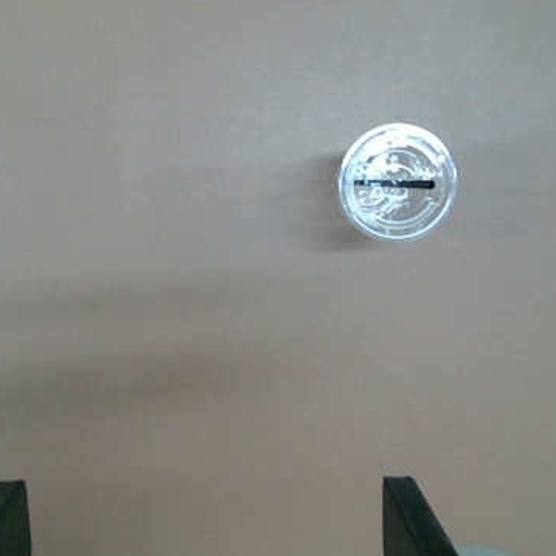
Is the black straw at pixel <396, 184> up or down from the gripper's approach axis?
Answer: Up.
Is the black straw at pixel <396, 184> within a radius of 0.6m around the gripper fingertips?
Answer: Yes.
